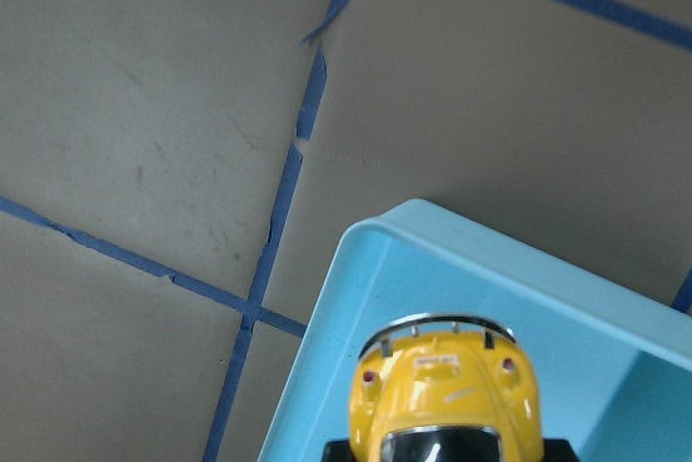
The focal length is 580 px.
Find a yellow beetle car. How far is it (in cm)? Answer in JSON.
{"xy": [446, 435], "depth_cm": 13.1}
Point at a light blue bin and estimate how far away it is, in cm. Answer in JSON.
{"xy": [680, 418], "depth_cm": 34.3}
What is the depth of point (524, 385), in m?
0.146
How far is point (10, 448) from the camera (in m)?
0.459
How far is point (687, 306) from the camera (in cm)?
32.4
